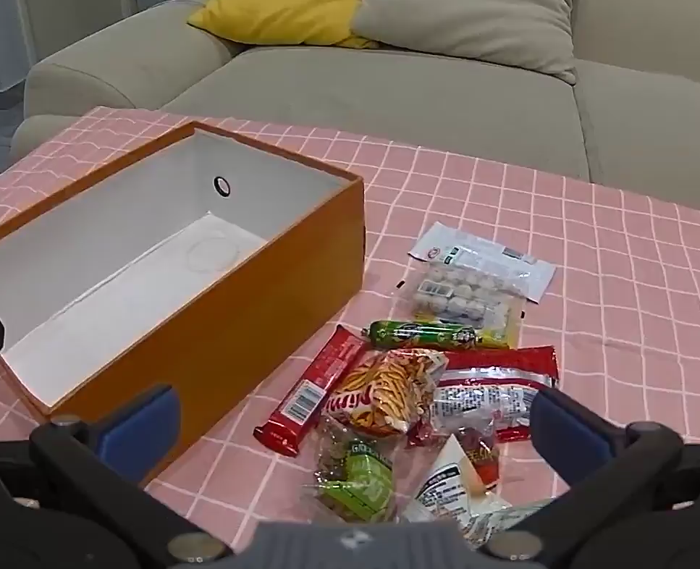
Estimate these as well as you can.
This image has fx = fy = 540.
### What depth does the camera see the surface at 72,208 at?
0.436 m

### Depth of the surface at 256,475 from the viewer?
0.351 m

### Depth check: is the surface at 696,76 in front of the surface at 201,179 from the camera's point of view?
no

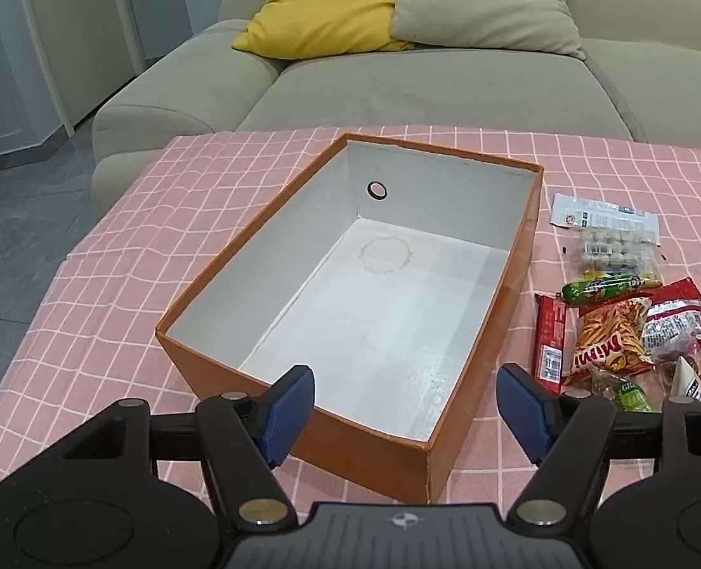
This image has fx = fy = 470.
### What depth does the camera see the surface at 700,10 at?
0.920 m

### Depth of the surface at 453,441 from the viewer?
0.297 m

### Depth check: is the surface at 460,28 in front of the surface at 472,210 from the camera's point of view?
no

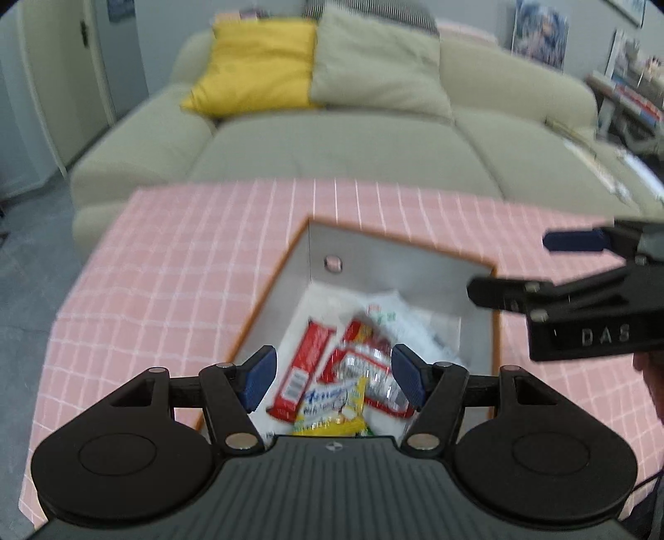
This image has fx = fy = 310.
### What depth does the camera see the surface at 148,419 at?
0.060 m

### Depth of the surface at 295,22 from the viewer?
0.759 m

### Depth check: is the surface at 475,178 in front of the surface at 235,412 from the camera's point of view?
no

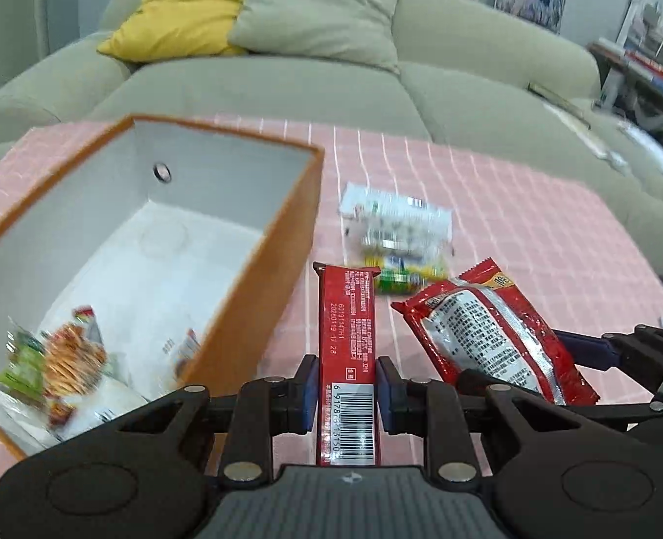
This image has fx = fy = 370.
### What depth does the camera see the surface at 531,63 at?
1.055 m

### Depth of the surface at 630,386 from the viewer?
0.293 m

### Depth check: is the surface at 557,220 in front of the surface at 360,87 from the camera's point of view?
yes

